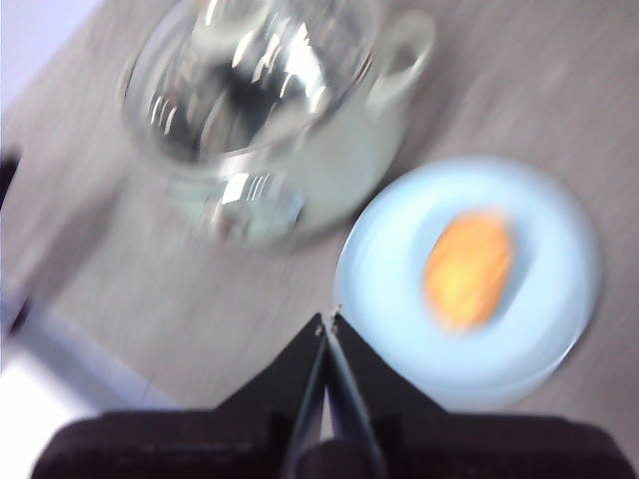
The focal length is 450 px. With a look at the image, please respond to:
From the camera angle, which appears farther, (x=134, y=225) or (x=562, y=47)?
(x=134, y=225)

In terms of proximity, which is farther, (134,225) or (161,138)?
(134,225)

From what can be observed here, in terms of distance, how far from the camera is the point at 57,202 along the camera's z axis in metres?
0.59

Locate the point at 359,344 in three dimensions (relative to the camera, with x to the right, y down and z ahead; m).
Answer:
(0.008, 0.025, 0.107)

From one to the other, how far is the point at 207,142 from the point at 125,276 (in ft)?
0.58

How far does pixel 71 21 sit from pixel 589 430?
97.8 centimetres

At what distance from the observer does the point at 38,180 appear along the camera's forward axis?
24.79 inches

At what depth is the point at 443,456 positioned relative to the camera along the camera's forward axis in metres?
0.05

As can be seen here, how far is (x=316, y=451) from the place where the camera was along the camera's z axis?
0.220 feet

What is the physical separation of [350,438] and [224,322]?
0.37m

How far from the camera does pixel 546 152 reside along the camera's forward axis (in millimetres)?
423

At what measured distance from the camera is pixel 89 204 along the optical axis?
574mm

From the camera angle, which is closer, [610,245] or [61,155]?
[610,245]

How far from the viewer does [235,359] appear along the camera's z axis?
1.374 feet

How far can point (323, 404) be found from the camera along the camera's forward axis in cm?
11.9

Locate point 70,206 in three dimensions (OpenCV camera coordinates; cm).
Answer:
(-33.2, -4.1, 58.4)

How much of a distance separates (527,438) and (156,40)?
0.48 metres
